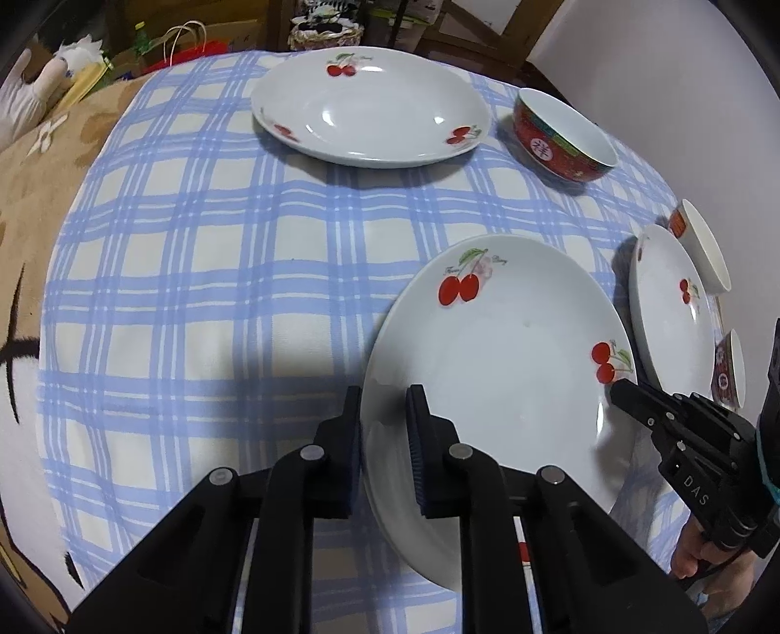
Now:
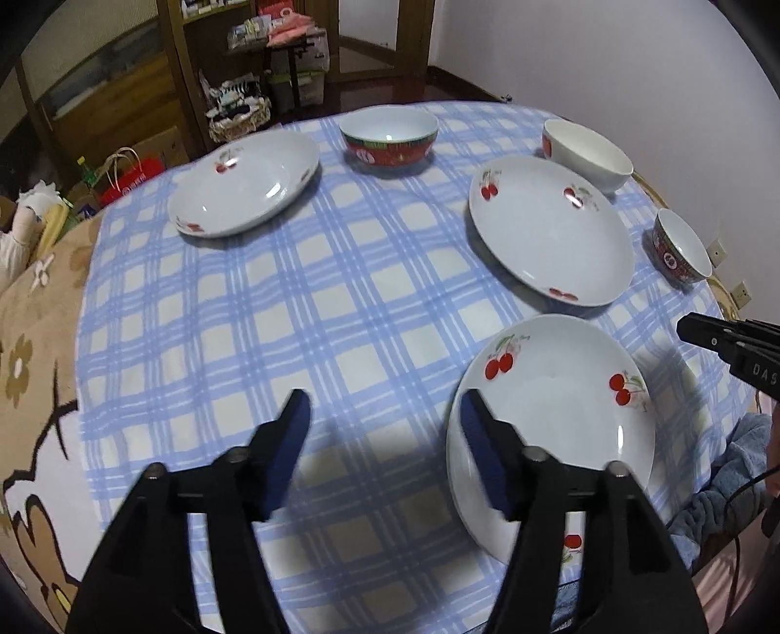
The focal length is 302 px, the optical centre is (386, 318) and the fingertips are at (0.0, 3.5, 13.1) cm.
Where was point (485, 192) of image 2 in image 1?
[638, 255]
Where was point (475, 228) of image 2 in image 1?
[626, 293]
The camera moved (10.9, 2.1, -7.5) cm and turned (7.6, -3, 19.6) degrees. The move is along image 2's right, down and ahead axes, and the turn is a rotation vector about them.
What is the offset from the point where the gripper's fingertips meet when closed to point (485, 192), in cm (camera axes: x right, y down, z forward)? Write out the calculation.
Match in image 1: (638, 255)
Lens distortion: too large to triangulate
Depth ~ 27.4 cm
Right of the camera ~ 10.0 cm
Down from the camera ~ -12.7 cm
From the fingertips = (right, down, depth) - fingertips = (10.0, -12.7, 27.4) - (0.0, 3.5, 13.1) = (10.0, -16.2, 14.3) cm
Between the fingers? no
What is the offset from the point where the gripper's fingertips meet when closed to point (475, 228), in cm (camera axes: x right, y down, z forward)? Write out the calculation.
Match in image 1: (626, 293)
Lens distortion: too large to triangulate
Depth ~ 26.8 cm
Right of the camera ~ 8.4 cm
Down from the camera ~ -8.5 cm
From the fingertips = (right, down, depth) - fingertips = (8.4, -8.5, 26.8) - (0.0, 3.5, 13.1) = (8.4, -12.0, 13.7) cm
Between the fingers? no
